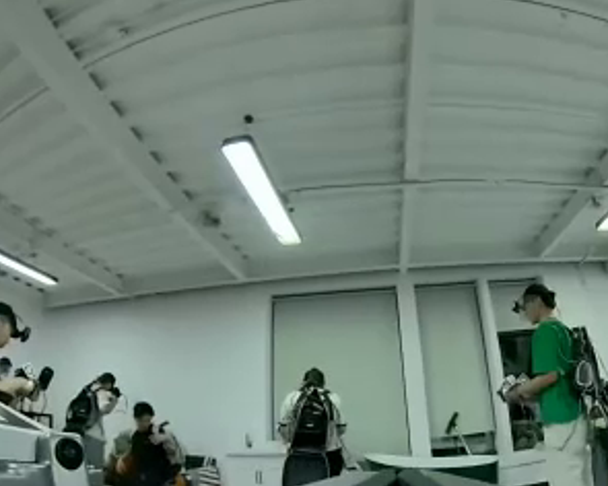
From the camera, how far is the surface at (271, 357)?
The range from the camera to the surface at (271, 357) is 3.69 m.

In terms of depth, which comes first from the camera: the surface at (382, 291) or the surface at (454, 423)?
Between the surface at (382, 291) and the surface at (454, 423), the one more in the foreground is the surface at (454, 423).

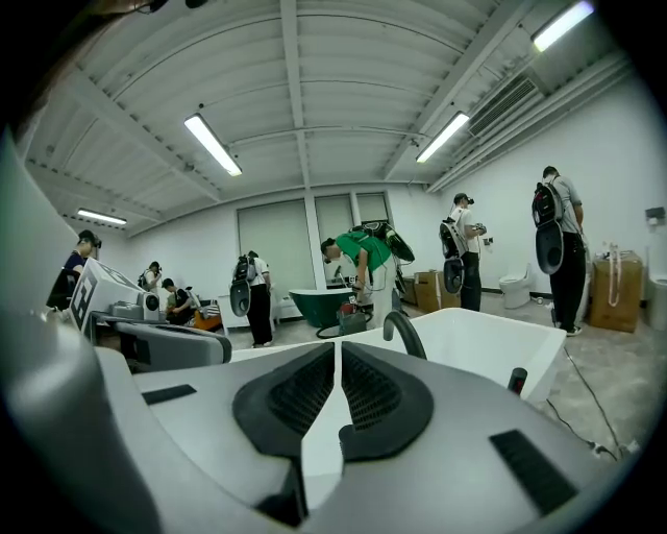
From the camera, how far is the surface at (344, 186)?
The range from the camera to the surface at (344, 186) is 3.37 m.

In terms of depth, which comes first from the camera: the surface at (467, 181) or the surface at (229, 140)?
Between the surface at (467, 181) and the surface at (229, 140), the one more in the foreground is the surface at (229, 140).

